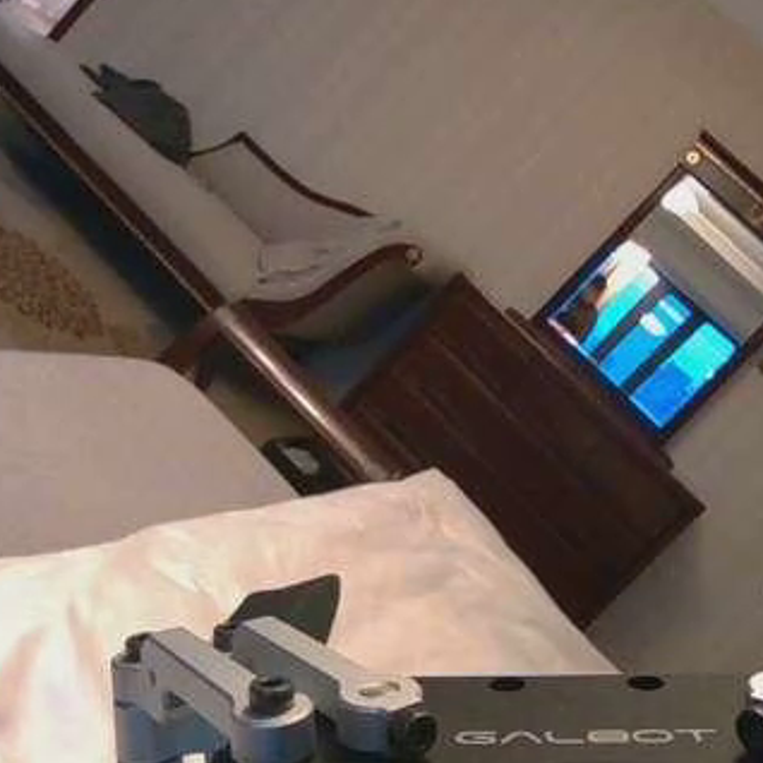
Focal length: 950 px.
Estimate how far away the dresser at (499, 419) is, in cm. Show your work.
Real size ≈ 110.5 cm
Opposite edges: (408, 335), (650, 558)
Size in the image = √((650 − 408)² + (558 − 335)²) = 329 px
Distance = focal length × real size ÷ size in the image = 950 × 110.5 ÷ 329 = 319.1 cm
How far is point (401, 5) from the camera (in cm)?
379.3
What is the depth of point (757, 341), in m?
3.548
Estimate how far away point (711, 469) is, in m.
3.579
